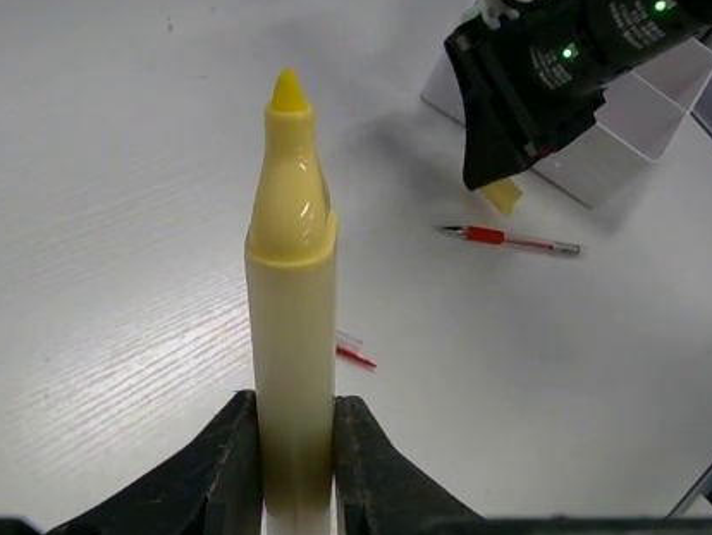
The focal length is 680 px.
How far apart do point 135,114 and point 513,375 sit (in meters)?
0.320

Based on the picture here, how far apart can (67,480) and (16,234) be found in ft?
0.500

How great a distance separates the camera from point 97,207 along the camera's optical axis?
1.391ft

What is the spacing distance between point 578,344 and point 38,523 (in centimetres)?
38.6

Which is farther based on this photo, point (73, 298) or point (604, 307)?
point (604, 307)

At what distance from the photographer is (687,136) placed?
2.296 ft

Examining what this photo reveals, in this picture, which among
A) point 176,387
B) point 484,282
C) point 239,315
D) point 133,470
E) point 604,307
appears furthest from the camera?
point 604,307

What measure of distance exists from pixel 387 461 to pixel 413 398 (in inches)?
13.56

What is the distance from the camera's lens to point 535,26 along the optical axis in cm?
41.4

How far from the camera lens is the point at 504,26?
42.8cm

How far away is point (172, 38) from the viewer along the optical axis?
0.518 meters

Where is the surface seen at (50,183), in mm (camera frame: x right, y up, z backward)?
(-192, 53, -420)

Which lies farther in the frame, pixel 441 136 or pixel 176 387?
pixel 441 136

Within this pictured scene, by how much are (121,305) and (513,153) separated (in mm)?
273

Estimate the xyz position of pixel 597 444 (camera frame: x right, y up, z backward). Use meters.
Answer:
(0.170, -0.125, -0.471)

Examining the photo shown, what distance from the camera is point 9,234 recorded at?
1.290ft

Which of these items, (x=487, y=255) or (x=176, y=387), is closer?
(x=176, y=387)

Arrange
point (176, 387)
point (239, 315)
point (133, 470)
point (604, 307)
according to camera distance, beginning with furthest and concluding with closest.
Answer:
1. point (604, 307)
2. point (239, 315)
3. point (176, 387)
4. point (133, 470)

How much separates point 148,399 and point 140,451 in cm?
3.0

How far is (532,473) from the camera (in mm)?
439

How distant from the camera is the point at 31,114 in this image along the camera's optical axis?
1.444 feet

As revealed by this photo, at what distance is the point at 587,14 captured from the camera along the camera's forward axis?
1.274 ft

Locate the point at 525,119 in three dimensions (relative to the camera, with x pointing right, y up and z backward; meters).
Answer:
(0.106, 0.092, -0.440)
